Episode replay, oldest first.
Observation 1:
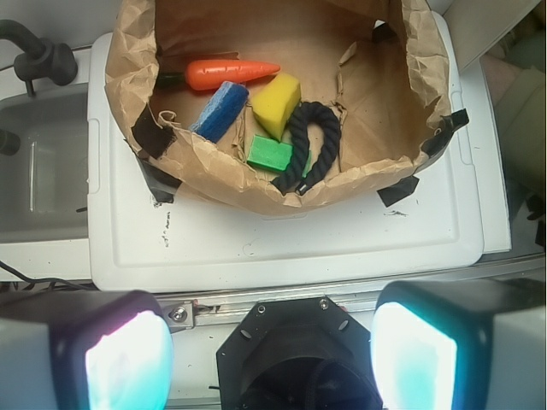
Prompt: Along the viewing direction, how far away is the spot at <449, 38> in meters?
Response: 0.293 m.

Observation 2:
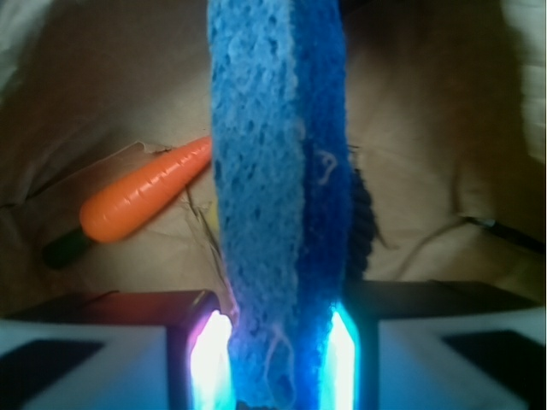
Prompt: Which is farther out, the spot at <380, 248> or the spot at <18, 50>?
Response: The spot at <380, 248>.

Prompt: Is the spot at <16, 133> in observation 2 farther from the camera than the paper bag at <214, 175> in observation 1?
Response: No.

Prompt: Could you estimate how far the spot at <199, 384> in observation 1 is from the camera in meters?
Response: 0.291 m.

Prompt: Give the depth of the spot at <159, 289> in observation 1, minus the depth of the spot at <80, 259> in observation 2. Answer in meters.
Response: 0.111 m.

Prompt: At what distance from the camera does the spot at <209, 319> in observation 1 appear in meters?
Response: 0.282 m.

